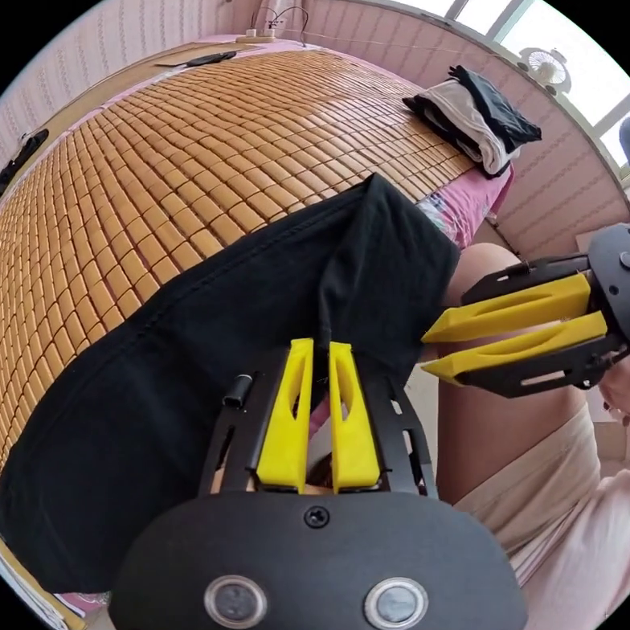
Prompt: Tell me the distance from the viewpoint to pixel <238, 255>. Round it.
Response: 20cm

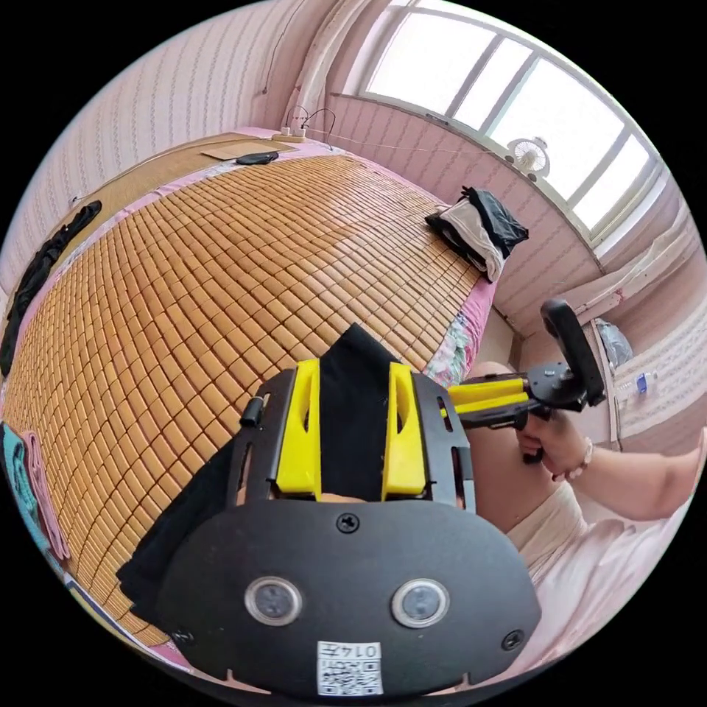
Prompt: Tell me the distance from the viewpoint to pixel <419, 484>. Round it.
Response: 6cm

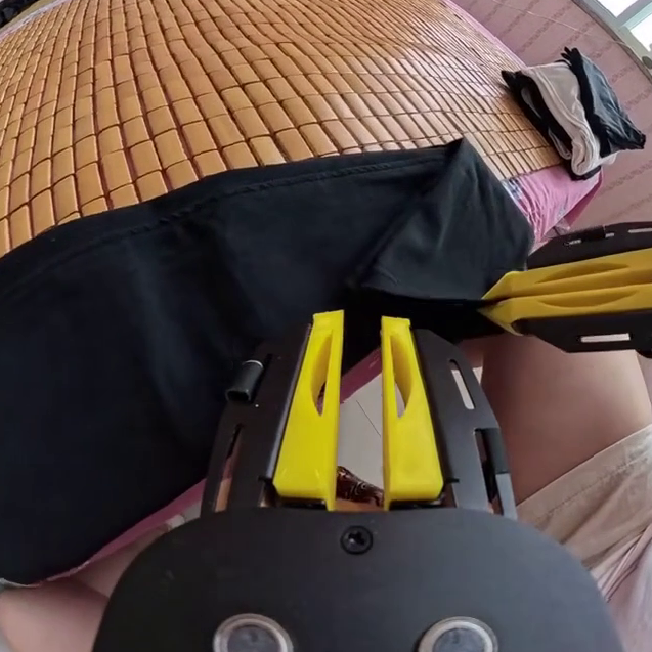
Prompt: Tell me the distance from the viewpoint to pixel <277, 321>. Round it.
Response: 19cm

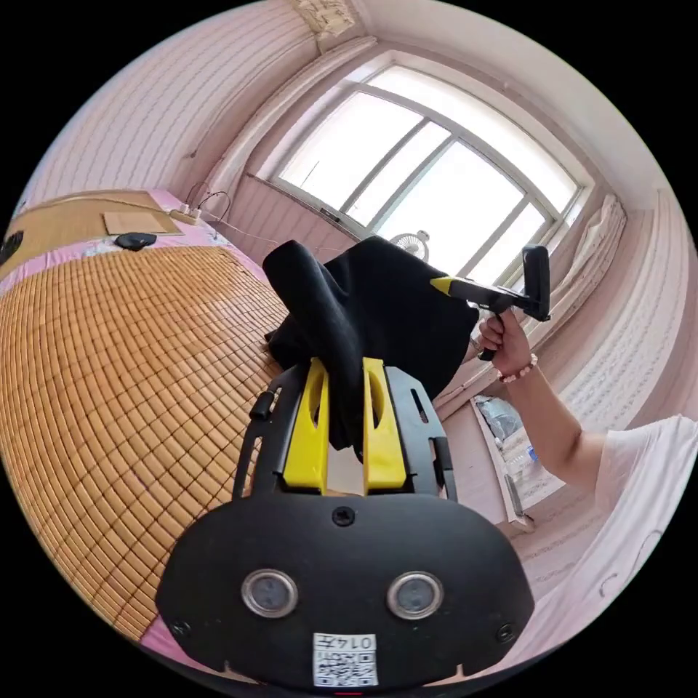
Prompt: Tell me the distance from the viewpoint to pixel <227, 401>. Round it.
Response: 39cm

